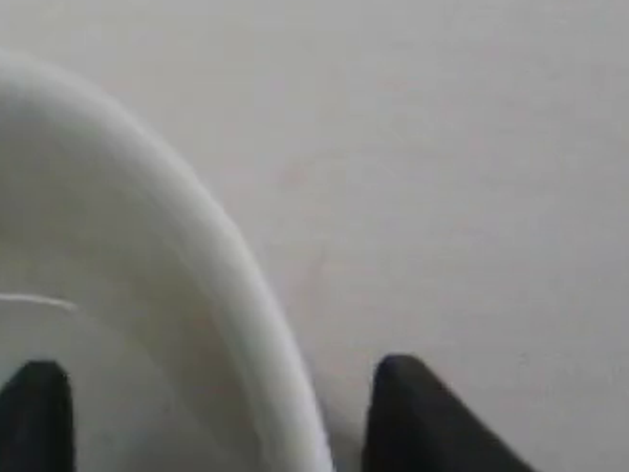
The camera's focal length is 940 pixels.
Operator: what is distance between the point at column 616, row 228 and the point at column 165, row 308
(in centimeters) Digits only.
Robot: 6.9
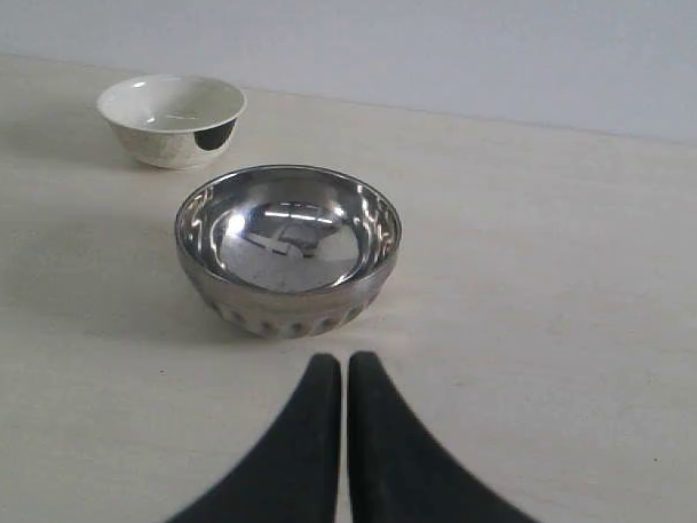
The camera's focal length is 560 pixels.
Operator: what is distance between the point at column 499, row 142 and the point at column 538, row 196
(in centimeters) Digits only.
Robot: 11.2
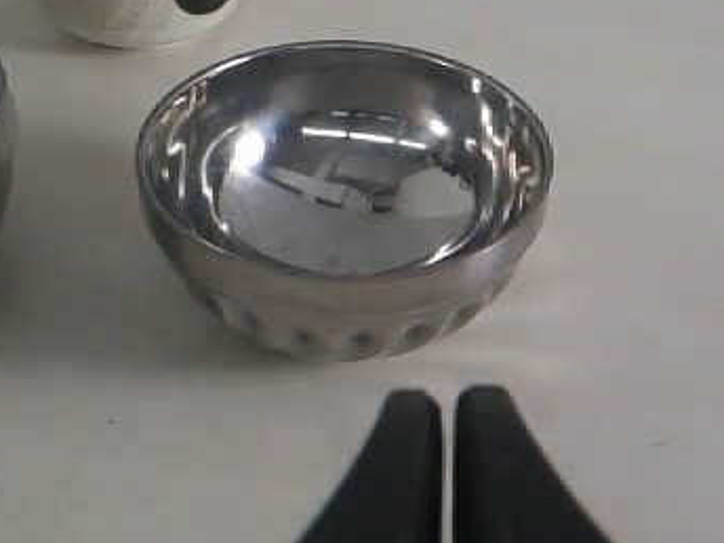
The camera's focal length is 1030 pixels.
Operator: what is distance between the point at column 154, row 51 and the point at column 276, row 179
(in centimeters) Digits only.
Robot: 16.4
